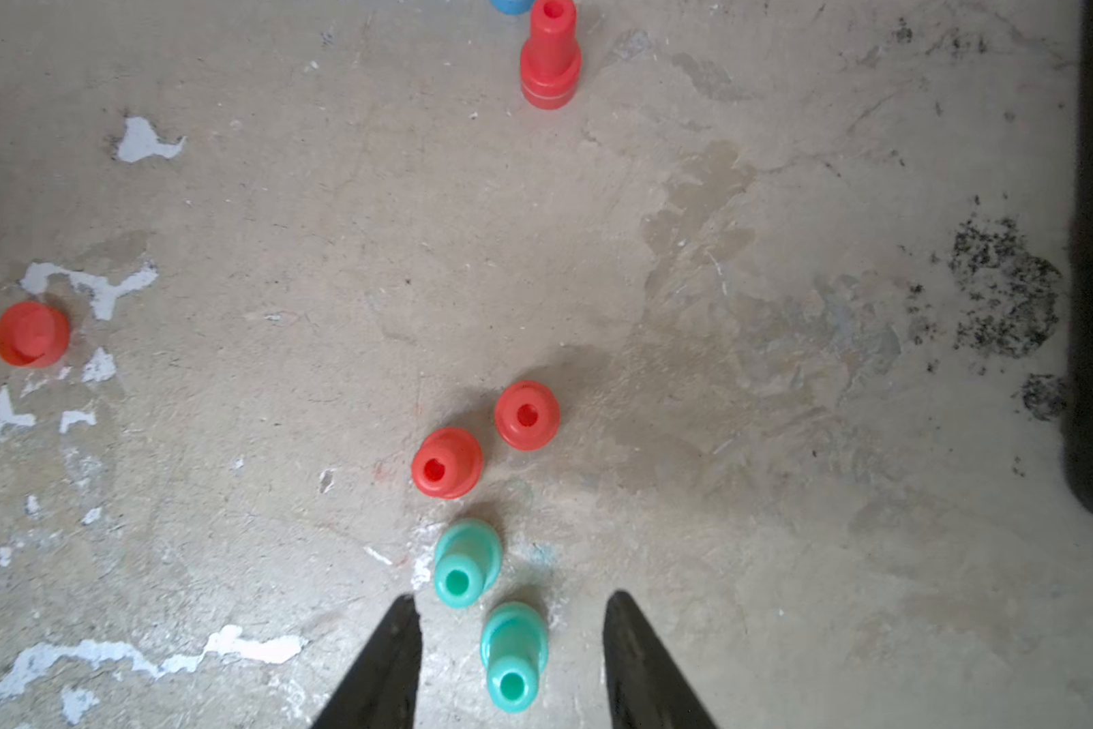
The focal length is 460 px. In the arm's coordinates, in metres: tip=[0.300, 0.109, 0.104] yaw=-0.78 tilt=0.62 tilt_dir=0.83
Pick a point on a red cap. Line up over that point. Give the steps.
Red cap: pixel (31, 333)
Spot straight below the gripper: (517, 528)
Gap right in the image ≈ -0.213 m
Gap up in the image ≈ 0.075 m
Image right, in the arm's axes = (cos(yaw), sin(yaw)) = (cos(-0.78), sin(-0.78)) = (0.711, -0.703)
Image up, in the arm's axes = (-sin(yaw), cos(yaw)) = (0.703, 0.711)
Move = gap right * image right + gap up * image up = -0.213 * (0.711, -0.703) + 0.075 * (0.703, 0.711) = (-0.099, 0.203) m
Target = tip + move = (0.300, 0.109) + (-0.099, 0.203) = (0.201, 0.312) m
Length of the move = sqrt((-0.099)^2 + 0.203^2) = 0.226 m
Already lined up (within 0.02 m)? 0.226 >= 0.02, so no
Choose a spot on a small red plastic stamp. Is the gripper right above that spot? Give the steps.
Small red plastic stamp: pixel (549, 54)
Spot straight below the gripper: (517, 528)
Gap right in the image ≈ 0.012 m
Gap up in the image ≈ 0.174 m
Image right, in the arm's axes = (cos(yaw), sin(yaw)) = (cos(-0.78), sin(-0.78)) = (0.711, -0.703)
Image up, in the arm's axes = (-sin(yaw), cos(yaw)) = (0.703, 0.711)
Move = gap right * image right + gap up * image up = 0.012 * (0.711, -0.703) + 0.174 * (0.703, 0.711) = (0.131, 0.115) m
Target = tip + move = (0.300, 0.109) + (0.131, 0.115) = (0.431, 0.224) m
Length of the move = sqrt(0.131^2 + 0.115^2) = 0.174 m
Lined up (within 0.02 m)? 0.174 >= 0.02, so no
